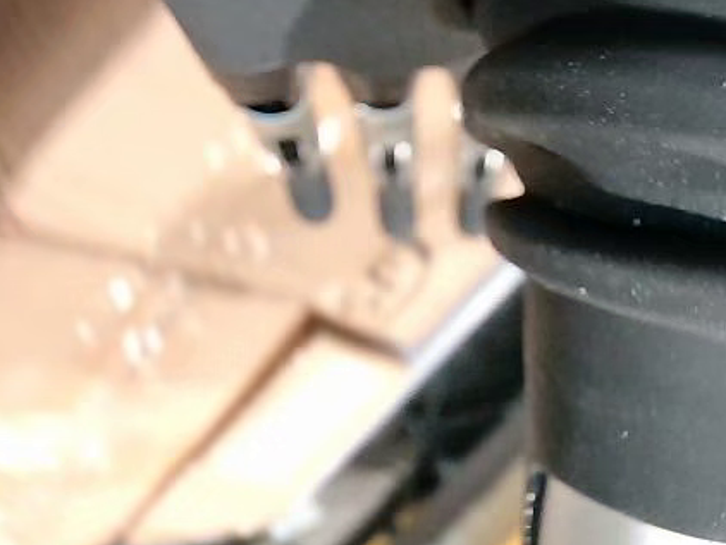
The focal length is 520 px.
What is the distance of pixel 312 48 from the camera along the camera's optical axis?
0.094m

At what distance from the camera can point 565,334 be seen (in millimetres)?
65

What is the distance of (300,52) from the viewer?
9.4 cm

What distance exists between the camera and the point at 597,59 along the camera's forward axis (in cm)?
4.9

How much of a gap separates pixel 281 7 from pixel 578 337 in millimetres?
65

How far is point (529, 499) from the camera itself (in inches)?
3.03

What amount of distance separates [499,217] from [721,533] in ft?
0.164

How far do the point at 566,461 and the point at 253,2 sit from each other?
0.081m

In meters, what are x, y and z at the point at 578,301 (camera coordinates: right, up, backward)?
(0.026, -0.004, -0.060)

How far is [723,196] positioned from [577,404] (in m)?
0.031

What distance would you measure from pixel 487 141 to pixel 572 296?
0.074ft

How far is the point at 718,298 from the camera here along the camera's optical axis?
4.8 centimetres

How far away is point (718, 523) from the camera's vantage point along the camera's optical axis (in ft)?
0.195

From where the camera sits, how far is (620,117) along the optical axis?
0.157 ft

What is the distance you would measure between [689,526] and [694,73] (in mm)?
54

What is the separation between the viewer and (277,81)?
102 millimetres

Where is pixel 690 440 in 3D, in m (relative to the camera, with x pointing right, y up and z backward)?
(0.040, -0.021, -0.059)

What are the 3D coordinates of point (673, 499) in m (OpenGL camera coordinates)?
(0.040, -0.029, -0.061)
